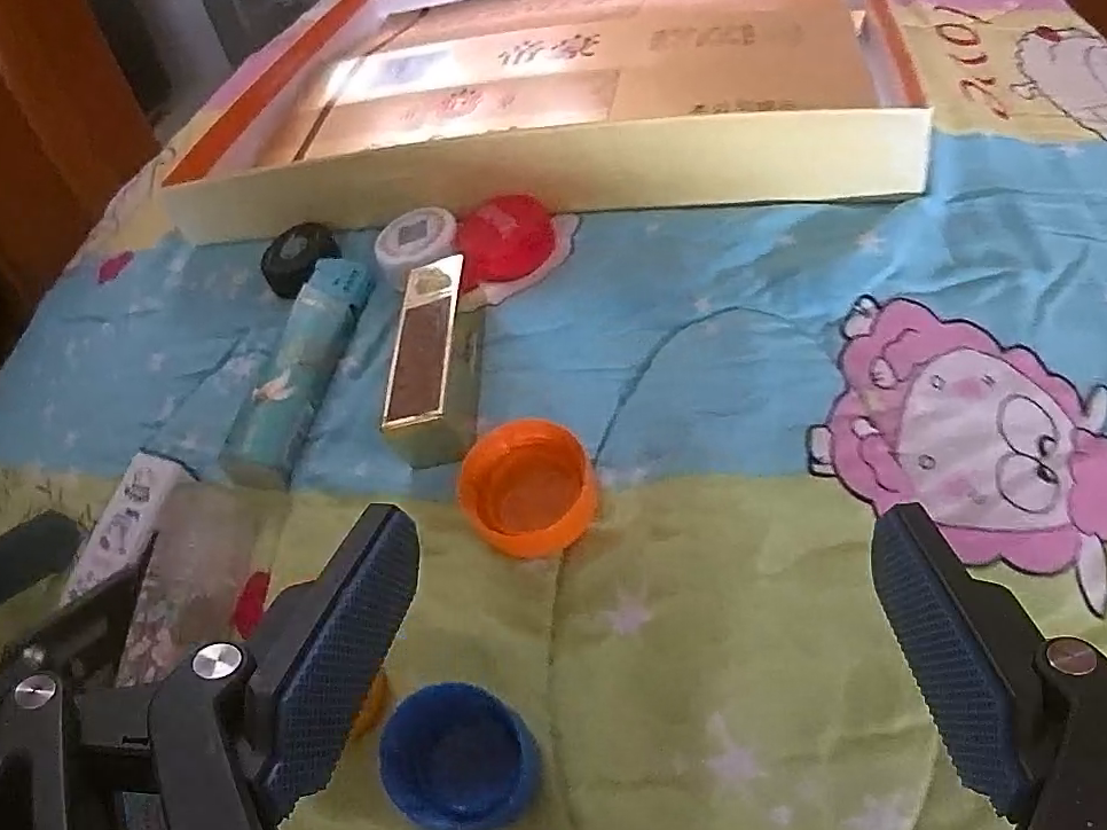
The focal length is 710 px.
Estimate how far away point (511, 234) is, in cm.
21.4
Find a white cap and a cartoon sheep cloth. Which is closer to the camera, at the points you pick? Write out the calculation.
White cap: pixel (418, 235), depth ≈ 22.1 cm
Cartoon sheep cloth: pixel (952, 421), depth ≈ 15.7 cm
Comparison: 15.7 < 22.1
Closer to the camera: cartoon sheep cloth
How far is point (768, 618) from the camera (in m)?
0.133
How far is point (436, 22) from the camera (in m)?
0.380
